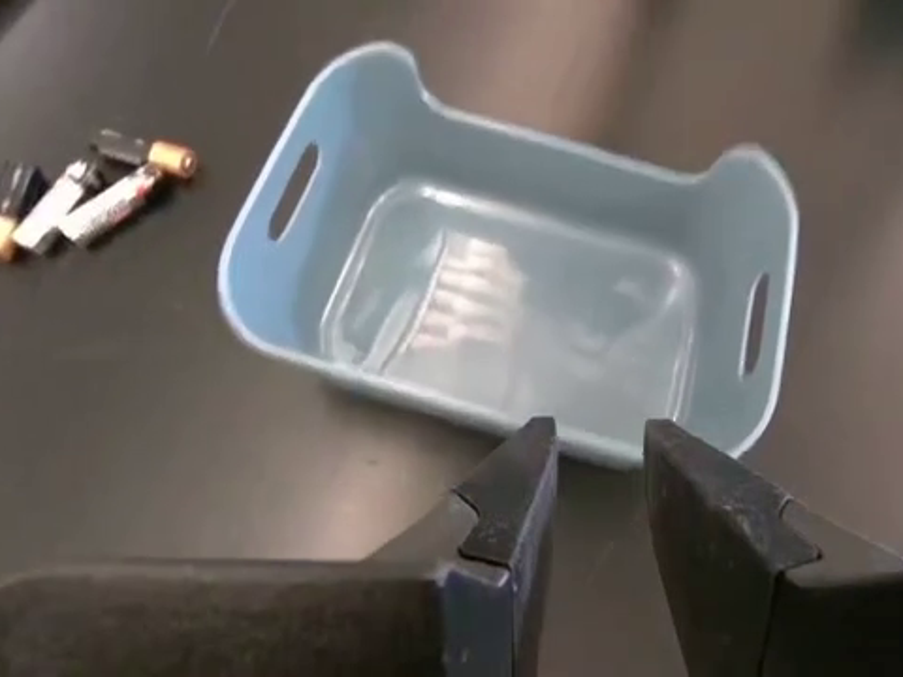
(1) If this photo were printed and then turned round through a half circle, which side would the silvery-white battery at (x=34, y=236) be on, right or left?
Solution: Right
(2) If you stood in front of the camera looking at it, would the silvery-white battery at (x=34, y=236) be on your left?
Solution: No
